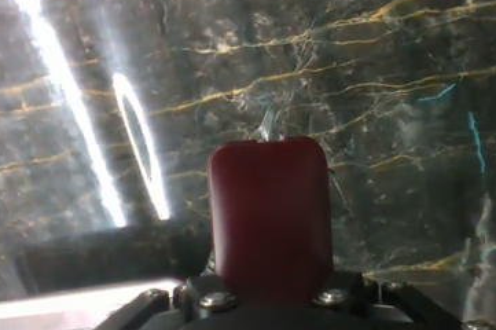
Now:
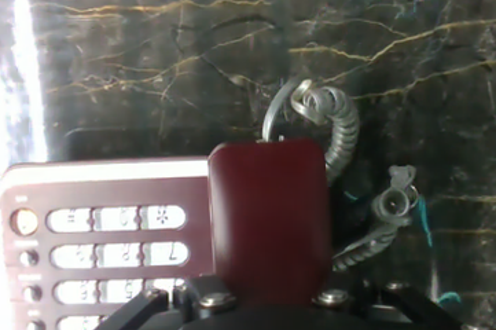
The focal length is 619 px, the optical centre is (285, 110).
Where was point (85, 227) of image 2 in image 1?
out of view
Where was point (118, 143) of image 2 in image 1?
[54, 264]
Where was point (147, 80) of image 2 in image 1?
[60, 214]
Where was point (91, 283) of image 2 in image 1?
out of view
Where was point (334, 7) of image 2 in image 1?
[189, 139]
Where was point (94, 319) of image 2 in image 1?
out of view
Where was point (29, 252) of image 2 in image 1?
out of view
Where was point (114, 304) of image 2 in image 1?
out of view
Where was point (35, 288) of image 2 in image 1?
out of view
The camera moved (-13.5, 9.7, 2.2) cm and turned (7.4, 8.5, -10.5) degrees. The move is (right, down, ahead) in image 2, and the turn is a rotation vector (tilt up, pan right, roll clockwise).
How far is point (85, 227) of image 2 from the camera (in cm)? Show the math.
Same point in image 1: out of view, so can't triangulate
Depth by eye ≈ 30.2 cm
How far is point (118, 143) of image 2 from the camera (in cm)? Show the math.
Same point in image 1: (54, 264)
Lens distortion: small
With the camera's turn undone = (54, 264) rotated by (-7.4, -8.5, 10.5) degrees = (-105, 307)
Parallax in x = -105 - 118 = -223 px
Pixels from centre = -105 - 285 = -390 px
Depth = (focal length × move right - pixels from centre × move ahead) / parallax = (619 × (-13.5) - (-390) × 2.2) / (-223) = (-8356.5 - (-858)) / (-223) = -7498.5 / (-223) = 33.6 cm
